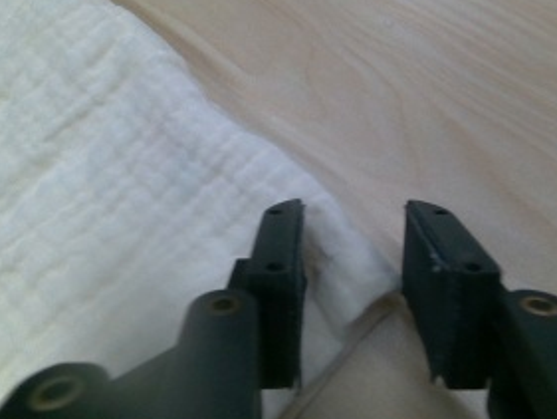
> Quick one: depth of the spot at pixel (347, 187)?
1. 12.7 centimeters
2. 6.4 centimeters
1
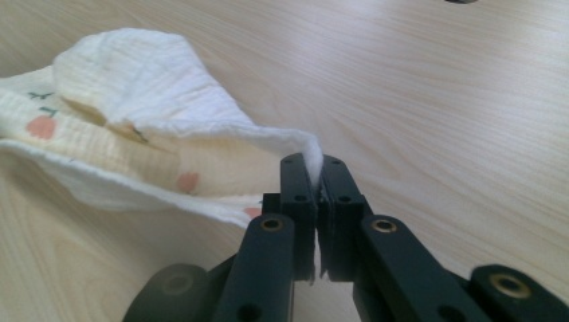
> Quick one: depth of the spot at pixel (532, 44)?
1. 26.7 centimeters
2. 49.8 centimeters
1
